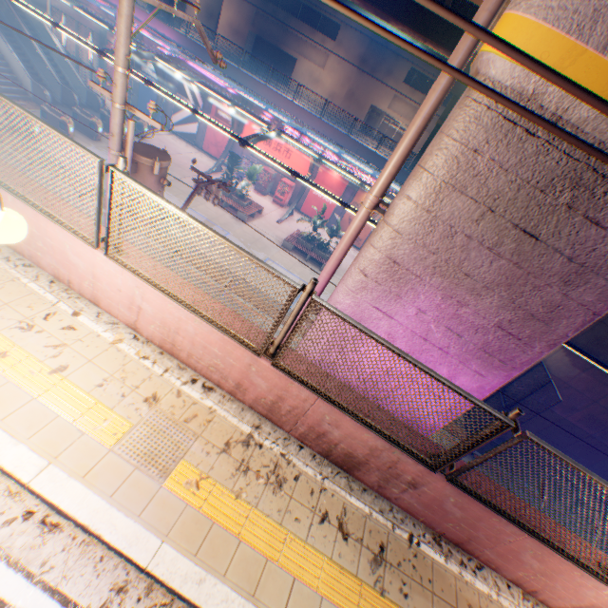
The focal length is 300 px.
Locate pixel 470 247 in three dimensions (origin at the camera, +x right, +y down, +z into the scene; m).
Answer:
(2.16, -0.73, 3.94)

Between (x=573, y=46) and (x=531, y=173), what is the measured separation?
109 centimetres

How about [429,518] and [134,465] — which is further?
[429,518]

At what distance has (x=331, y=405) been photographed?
382 cm

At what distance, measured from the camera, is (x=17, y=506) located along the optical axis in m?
2.87

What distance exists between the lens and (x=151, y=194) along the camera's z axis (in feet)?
10.4

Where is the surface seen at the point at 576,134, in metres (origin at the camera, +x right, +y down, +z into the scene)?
(2.79, -1.74, 3.12)

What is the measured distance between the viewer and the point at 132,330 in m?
4.48

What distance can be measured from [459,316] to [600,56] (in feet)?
9.79

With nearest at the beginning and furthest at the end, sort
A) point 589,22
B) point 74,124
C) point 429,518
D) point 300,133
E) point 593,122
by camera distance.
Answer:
point 589,22 < point 593,122 < point 429,518 < point 300,133 < point 74,124

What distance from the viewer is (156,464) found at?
3.43 m

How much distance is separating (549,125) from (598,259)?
2885 millimetres

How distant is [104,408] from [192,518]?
1.61m

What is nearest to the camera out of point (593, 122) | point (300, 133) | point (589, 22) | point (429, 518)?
point (589, 22)

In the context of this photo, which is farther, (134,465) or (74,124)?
(74,124)

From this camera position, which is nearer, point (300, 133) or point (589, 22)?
point (589, 22)

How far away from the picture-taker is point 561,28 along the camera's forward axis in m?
2.79

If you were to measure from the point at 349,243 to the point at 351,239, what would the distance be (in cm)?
8

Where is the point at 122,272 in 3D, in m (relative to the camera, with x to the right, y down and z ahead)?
(-2.38, -0.42, 3.98)

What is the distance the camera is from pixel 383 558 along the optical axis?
12.3 feet

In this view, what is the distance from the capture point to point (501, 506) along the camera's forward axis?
3576 millimetres

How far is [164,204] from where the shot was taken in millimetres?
3225

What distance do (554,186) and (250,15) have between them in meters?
51.1
